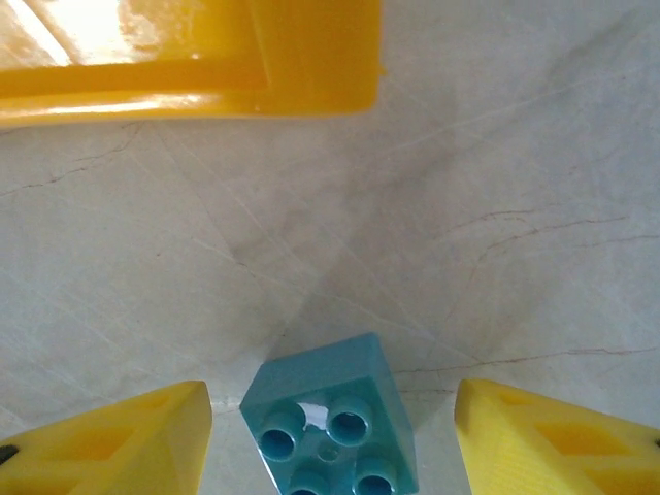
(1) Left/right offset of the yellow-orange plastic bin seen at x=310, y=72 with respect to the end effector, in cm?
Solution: left: 0.3 cm
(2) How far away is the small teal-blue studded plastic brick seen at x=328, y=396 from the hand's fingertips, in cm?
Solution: around 0.8 cm
